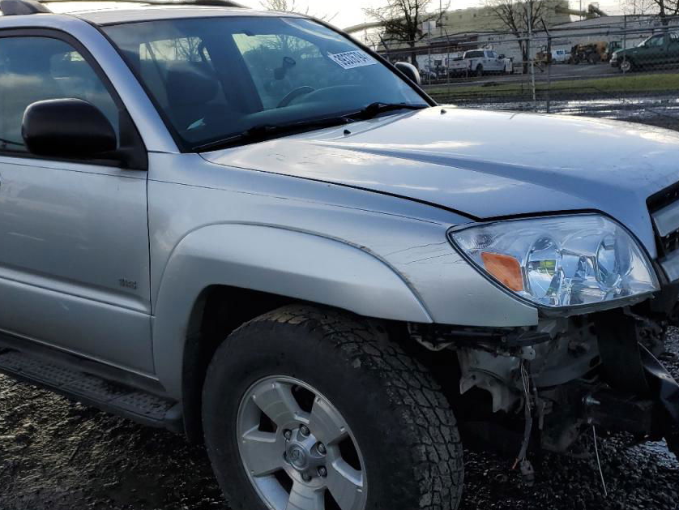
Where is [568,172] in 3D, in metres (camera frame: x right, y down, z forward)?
(0.70, -0.25, 2.66)

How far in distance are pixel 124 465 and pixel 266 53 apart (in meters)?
1.91

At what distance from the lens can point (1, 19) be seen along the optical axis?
373cm

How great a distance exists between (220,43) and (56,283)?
1.21m

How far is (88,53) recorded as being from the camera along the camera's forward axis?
3.25 metres

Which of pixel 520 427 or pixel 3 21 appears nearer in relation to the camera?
pixel 520 427

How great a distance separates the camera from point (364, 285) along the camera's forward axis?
2389mm

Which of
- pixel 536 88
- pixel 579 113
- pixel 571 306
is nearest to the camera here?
pixel 571 306

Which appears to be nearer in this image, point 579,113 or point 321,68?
point 321,68

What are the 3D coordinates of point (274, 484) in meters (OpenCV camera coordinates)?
(-0.22, 0.76, 2.82)

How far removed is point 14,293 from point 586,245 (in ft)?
7.76

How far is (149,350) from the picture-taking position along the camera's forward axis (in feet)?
10.0

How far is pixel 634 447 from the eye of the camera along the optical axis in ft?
11.9

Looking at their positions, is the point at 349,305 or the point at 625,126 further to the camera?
the point at 625,126

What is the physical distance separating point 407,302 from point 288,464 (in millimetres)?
762

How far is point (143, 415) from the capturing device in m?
3.04

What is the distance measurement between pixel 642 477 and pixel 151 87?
2.40 meters

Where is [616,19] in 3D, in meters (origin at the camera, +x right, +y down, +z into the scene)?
(17.11, -14.57, 53.98)

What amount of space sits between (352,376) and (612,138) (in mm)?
1424

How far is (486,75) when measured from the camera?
3998 centimetres

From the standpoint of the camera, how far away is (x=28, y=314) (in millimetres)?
3524

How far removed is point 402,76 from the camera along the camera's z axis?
444cm

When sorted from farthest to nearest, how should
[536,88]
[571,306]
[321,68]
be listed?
1. [536,88]
2. [321,68]
3. [571,306]
